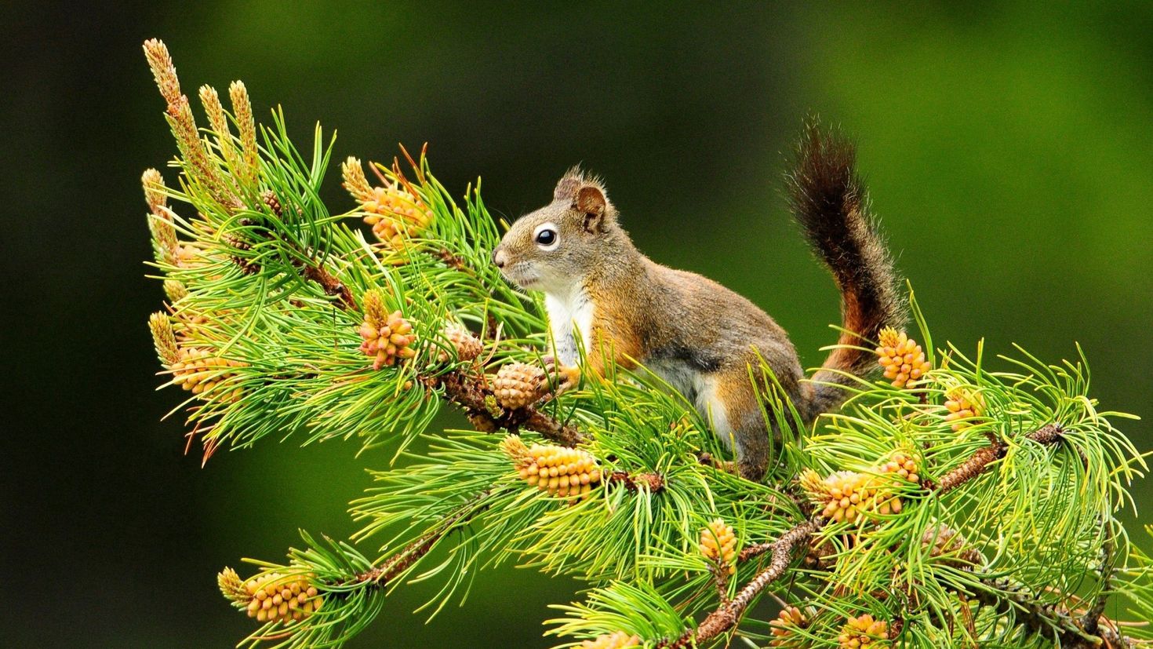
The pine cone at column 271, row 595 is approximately 2 cm in width.
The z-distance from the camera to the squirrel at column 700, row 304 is 85 cm.
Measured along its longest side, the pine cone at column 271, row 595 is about 4 cm.
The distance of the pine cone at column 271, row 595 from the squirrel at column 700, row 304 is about 29 cm.
